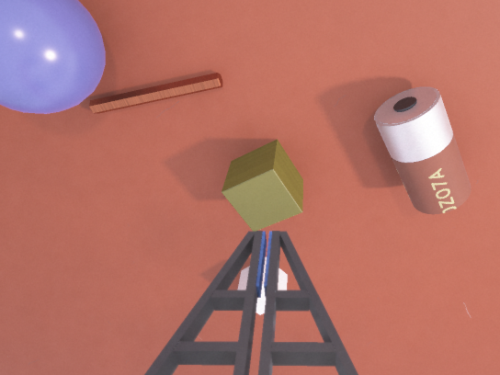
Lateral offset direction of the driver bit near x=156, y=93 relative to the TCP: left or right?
left
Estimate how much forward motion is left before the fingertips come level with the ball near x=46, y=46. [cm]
8
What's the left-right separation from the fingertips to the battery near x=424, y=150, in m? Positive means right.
0.07
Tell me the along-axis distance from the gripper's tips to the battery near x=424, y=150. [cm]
9
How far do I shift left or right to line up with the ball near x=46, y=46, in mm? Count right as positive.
-89
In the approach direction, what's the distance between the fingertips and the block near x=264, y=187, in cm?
9
